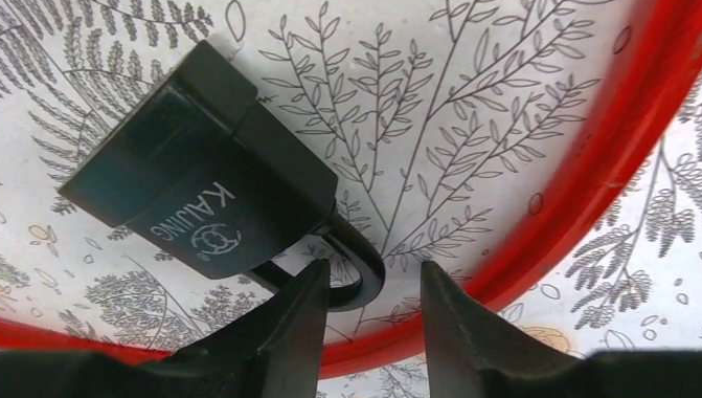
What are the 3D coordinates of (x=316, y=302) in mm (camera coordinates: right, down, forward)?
(-9, 27, 120)

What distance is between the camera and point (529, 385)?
4.1cm

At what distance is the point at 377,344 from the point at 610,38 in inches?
5.19

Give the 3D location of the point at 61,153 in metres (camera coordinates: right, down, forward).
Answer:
(-0.090, -0.014, 0.146)

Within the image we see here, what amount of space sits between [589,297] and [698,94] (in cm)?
7.4

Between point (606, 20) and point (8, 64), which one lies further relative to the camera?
point (8, 64)

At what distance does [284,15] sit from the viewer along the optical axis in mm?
102

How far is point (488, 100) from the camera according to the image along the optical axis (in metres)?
0.105

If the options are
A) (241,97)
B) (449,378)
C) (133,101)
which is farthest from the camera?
(133,101)

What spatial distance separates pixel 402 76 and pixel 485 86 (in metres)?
0.020

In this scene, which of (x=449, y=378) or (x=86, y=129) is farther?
(x=86, y=129)

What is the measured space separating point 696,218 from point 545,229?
0.040m

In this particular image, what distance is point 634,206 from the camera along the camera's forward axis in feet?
0.379

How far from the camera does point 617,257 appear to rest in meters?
0.128

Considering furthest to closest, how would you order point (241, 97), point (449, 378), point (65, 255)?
point (65, 255), point (241, 97), point (449, 378)

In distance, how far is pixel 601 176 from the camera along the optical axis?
0.102 meters

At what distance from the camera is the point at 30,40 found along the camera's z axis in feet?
0.395

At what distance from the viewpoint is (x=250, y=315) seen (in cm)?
9.8

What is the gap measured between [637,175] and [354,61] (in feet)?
0.252

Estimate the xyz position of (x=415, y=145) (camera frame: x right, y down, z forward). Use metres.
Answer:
(0.017, -0.014, 0.117)

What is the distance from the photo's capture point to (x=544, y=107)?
0.338ft

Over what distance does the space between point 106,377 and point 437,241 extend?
0.113 meters

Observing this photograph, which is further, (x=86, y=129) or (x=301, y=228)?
(x=86, y=129)
